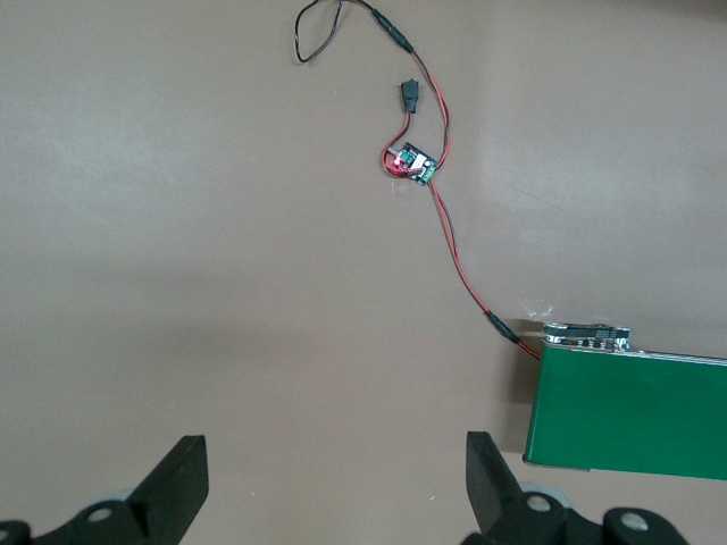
Right or left: which way to slide the gripper toward the small circuit board at (x=410, y=158)?
right
How far should the end effector advance along its axis to be level with the small circuit board at (x=410, y=158)? (in centimeters) Just the number.
40.7
vertical distance from gripper axis to the small circuit board at (x=410, y=158) (tool frame)? (in centimeters) Just the number. Positive means down.
-17.7
